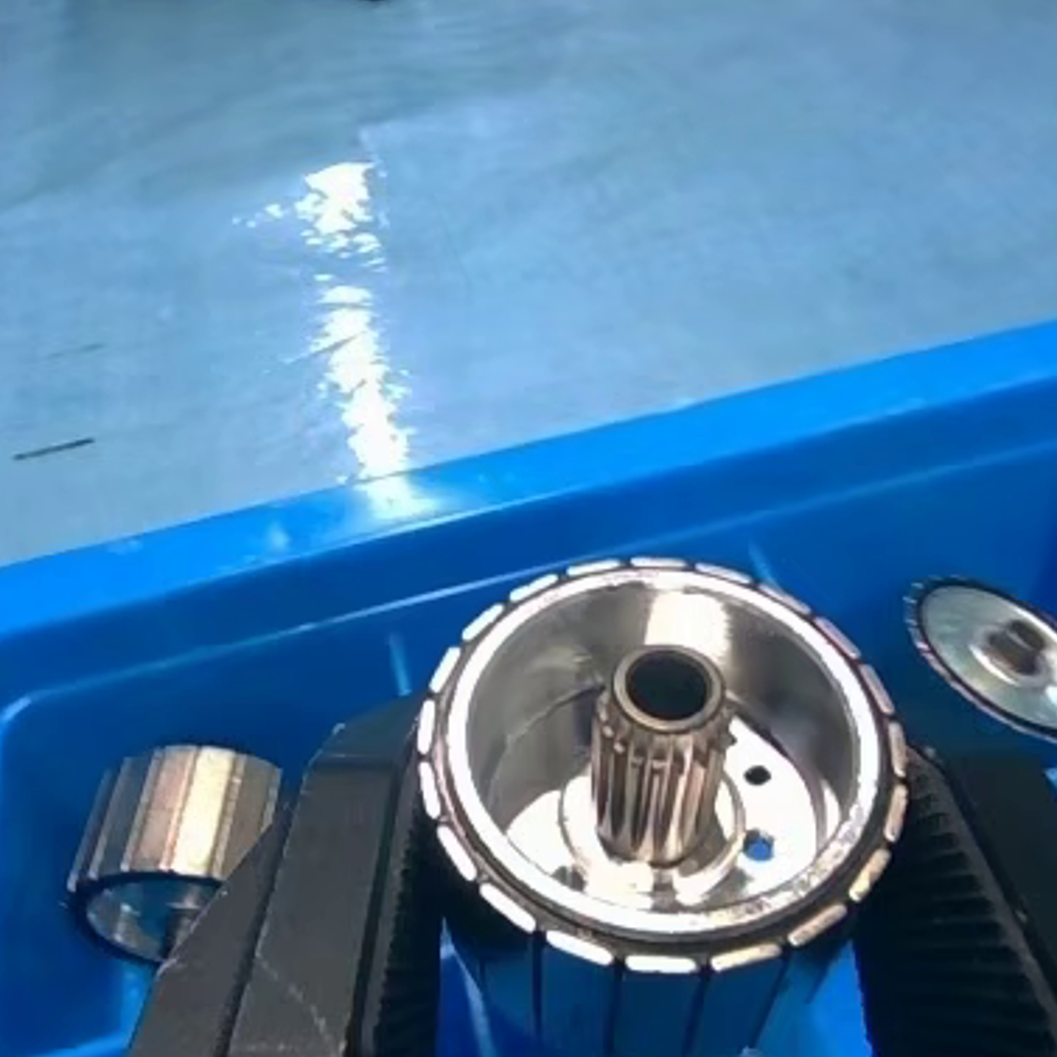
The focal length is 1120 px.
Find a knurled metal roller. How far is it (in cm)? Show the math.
Position in the image: (657, 758)
Edges: (430, 813), (901, 813)
Size in pixels = 901 - 430 = 471 px
Physical size ≈ 3.4 cm
Distance = focal length * physical size / size in pixels = 1120 * 3.4 / 471 = 8.1 cm
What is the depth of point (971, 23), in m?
0.390
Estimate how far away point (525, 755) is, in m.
0.092
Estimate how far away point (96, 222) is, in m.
0.340
